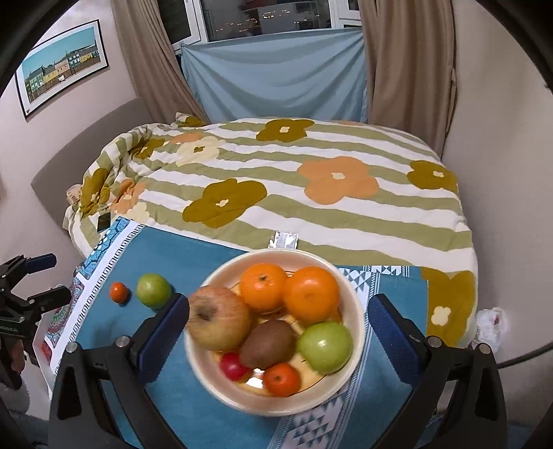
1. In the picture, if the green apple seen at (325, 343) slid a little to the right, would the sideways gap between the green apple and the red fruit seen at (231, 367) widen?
Yes
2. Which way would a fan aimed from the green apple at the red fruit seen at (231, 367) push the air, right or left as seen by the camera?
Left
